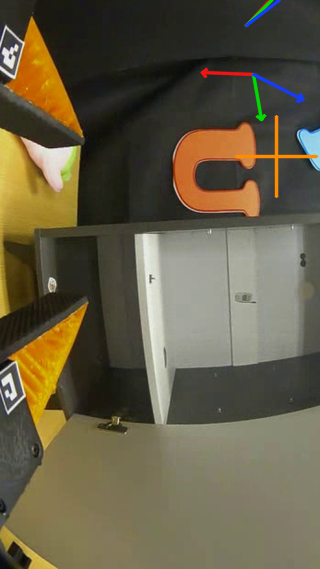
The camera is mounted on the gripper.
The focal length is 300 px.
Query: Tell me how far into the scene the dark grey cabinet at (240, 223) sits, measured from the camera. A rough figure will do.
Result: 15 inches or so.
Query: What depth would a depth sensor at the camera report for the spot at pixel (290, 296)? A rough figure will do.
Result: 26 inches from the camera.
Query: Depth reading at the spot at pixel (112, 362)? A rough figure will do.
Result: Somewhere near 29 inches.
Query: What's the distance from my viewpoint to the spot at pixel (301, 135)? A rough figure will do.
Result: Roughly 31 inches.
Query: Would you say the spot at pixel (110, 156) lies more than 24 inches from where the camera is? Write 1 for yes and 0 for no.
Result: 1
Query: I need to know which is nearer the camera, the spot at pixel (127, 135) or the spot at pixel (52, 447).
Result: The spot at pixel (52, 447) is the nearer one.
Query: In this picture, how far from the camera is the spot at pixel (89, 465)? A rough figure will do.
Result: About 14 inches from the camera.
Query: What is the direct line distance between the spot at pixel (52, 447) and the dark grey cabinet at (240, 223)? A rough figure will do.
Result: 19 inches or so.
